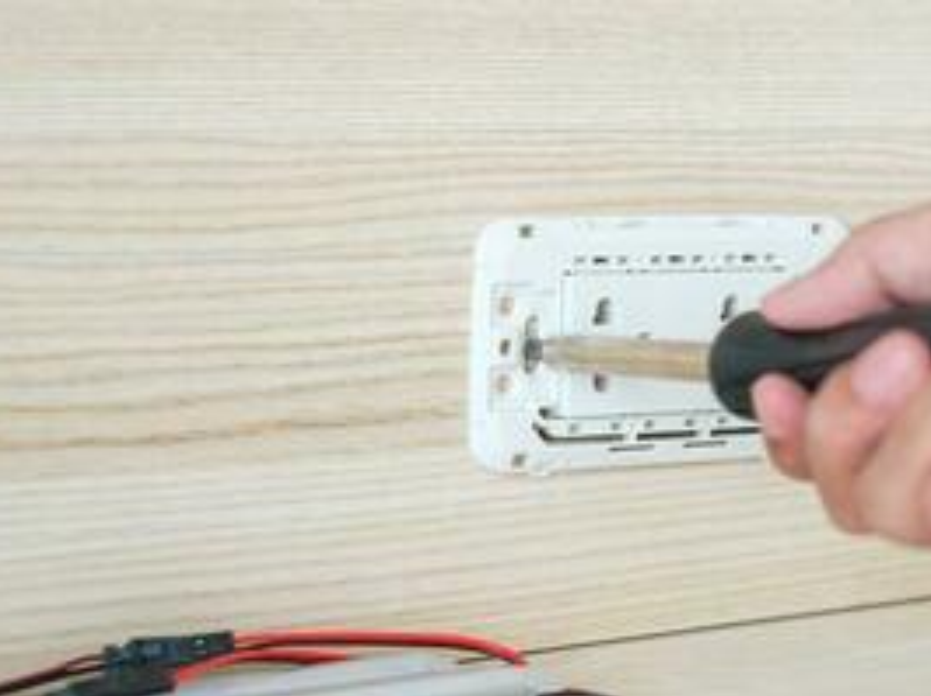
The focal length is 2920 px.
Seen from the camera, of the screwdriver and the spot at [593, 299] the further one is the spot at [593, 299].
The spot at [673, 103] sits 988 millimeters from the camera.
The white wall plate is at a depth of 967 millimeters.
